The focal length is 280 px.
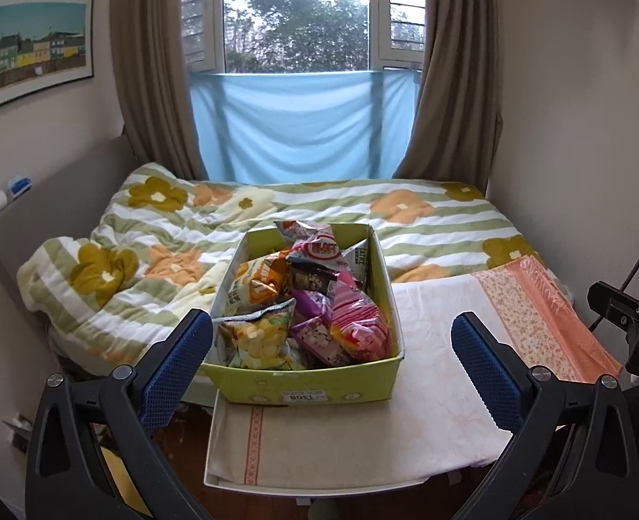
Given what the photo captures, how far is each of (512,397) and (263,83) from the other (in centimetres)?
170.1

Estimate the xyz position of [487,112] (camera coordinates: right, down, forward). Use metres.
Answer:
(0.932, -0.798, 1.216)

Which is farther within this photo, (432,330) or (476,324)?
(432,330)

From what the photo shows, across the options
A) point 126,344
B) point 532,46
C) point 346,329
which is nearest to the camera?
point 346,329

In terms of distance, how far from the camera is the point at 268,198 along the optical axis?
127.9 centimetres

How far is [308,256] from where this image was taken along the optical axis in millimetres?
443

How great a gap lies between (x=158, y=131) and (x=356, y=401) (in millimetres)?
1633

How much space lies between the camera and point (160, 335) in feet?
2.243

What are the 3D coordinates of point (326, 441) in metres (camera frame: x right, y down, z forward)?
(0.007, 0.257, 0.342)

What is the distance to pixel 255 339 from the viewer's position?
32.7 centimetres

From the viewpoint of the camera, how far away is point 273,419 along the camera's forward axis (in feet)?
1.215

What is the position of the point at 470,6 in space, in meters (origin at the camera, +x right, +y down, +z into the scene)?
(0.781, -1.296, 0.864)

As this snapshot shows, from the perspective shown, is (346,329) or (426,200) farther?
(426,200)

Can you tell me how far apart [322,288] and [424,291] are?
0.254 meters

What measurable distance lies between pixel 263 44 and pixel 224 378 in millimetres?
1646

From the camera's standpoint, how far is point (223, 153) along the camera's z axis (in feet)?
5.258

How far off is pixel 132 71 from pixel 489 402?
5.972 ft

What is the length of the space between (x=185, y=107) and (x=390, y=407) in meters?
1.638

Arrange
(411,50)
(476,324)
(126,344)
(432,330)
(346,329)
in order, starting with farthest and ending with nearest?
(411,50), (126,344), (432,330), (346,329), (476,324)

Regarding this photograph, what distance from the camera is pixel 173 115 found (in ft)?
4.212

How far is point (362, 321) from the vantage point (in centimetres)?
34.6

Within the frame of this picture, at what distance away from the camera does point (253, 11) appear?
43.56 inches

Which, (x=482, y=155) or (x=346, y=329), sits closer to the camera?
(x=346, y=329)
